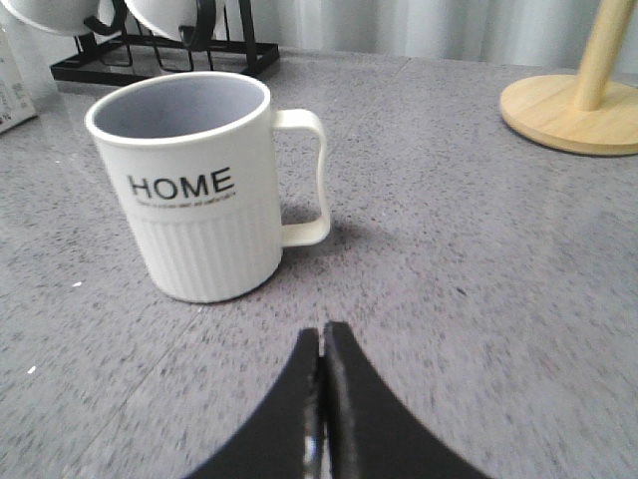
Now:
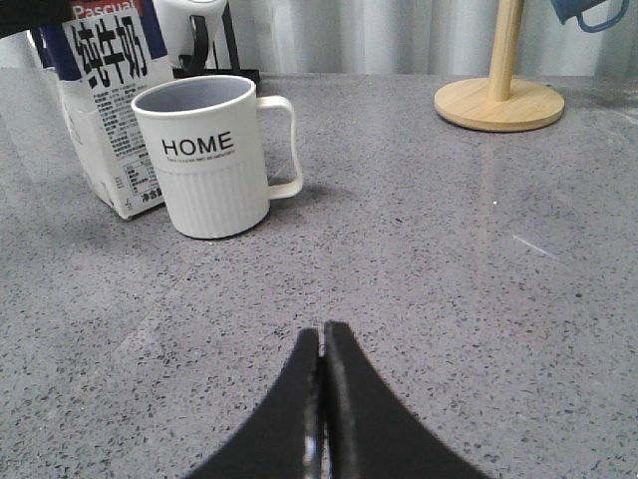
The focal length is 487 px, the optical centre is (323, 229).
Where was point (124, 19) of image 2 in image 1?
out of view
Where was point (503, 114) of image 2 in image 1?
[594, 131]
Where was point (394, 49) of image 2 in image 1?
[444, 28]
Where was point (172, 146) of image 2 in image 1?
[144, 185]
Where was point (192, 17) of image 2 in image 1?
out of view
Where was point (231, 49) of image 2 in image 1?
[246, 19]
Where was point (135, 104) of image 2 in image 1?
[91, 120]
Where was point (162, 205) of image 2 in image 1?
hidden
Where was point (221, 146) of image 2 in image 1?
[216, 188]
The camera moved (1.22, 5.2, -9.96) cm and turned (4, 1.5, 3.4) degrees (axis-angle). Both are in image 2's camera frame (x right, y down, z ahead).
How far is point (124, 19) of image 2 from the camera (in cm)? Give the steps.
In image 1: out of view, so can't triangulate
Depth ≈ 32.6 cm
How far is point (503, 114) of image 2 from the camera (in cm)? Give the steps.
In image 1: (594, 131)
Lens distortion: small
With the camera's turn undone = (594, 131) rotated by (-4, -1.5, -3.4) degrees = (569, 152)
Disparity in x = 569 - 503 = 66 px
Pixels from centre = 569 - 323 = 246 px
Depth = (focal length * move right - pixels from centre * move ahead) / disparity = (487 * 1.22 - 246 * (-9.96)) / 66 = (594.14 - (-2450.16)) / 66 = 3044.3 / 66 = 46.1 cm
